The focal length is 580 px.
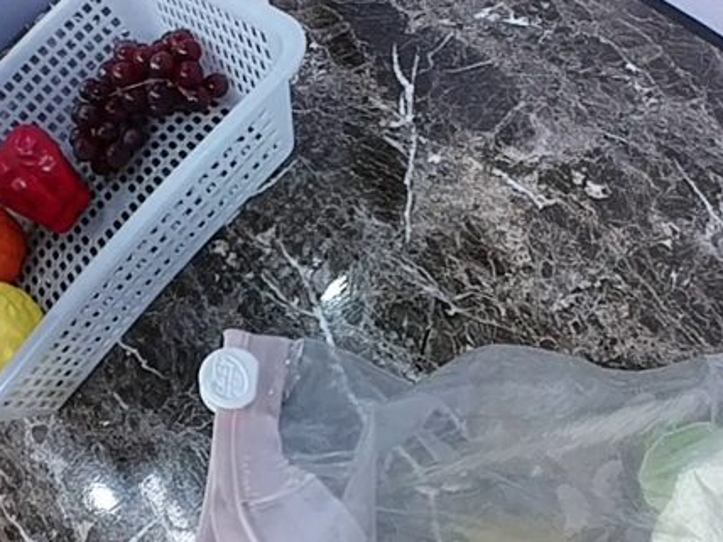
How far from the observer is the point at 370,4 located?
45.5 cm

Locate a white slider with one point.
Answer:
(227,379)

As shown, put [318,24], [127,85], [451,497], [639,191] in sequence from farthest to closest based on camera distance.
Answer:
[318,24] > [127,85] > [639,191] > [451,497]

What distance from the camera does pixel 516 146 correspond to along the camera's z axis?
0.373 m

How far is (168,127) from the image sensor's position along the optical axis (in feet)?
1.473

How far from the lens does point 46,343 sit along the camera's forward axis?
288 mm

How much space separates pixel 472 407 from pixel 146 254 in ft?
0.689

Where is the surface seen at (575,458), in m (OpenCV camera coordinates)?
(0.118, 0.103, 0.294)

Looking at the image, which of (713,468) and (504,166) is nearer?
(713,468)

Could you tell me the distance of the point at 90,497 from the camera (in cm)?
35.1

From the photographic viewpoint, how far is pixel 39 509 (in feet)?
1.169

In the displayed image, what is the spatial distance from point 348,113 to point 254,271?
13.5 cm

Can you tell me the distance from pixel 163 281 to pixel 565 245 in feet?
0.856

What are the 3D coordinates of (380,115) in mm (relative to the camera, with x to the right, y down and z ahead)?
(14, -112, 408)

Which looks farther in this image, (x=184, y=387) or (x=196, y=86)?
(x=196, y=86)

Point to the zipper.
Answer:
(276, 527)

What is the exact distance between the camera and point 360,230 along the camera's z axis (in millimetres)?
377

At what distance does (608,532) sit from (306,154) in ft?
1.037

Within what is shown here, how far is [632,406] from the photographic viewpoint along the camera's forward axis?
0.963ft
